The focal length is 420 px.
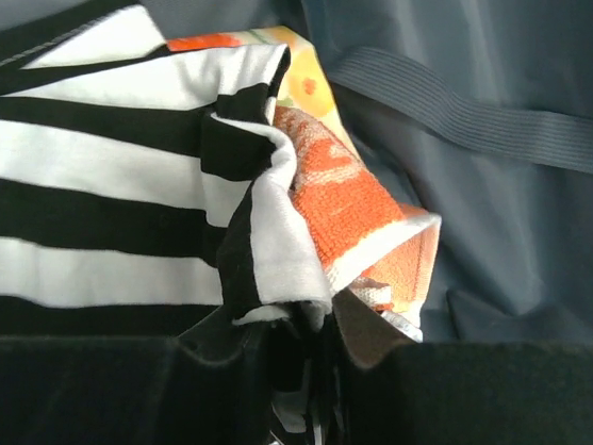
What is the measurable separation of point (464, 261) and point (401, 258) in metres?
0.107

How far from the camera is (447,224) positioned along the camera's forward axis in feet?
0.701

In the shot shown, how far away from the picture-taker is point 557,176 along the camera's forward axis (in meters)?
0.187

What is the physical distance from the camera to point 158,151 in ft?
0.476

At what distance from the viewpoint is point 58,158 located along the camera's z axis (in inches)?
5.56

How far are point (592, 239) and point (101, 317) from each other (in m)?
0.212

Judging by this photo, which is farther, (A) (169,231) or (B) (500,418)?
(A) (169,231)

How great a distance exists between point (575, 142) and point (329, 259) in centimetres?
13.8

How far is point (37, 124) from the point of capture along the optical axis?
0.139 meters

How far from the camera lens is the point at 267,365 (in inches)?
3.43

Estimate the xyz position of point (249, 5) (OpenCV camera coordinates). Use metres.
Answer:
(-0.021, -0.095, 0.182)

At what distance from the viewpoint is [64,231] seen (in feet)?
0.472

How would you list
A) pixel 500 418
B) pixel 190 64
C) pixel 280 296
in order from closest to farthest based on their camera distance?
pixel 500 418 → pixel 280 296 → pixel 190 64

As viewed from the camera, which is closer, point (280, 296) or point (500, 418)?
point (500, 418)

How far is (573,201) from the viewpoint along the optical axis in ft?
0.618

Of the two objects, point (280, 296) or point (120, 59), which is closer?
point (280, 296)

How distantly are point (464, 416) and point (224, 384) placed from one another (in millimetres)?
26

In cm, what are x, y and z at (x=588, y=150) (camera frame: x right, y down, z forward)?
(12.4, -3.0, 17.3)

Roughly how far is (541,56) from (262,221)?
0.149 meters

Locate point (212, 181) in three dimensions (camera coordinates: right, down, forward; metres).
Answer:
(-0.028, -0.014, 0.139)

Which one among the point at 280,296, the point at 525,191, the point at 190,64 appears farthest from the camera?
the point at 525,191

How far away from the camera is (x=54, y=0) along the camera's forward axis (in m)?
0.156

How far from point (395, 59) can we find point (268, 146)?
0.089 meters
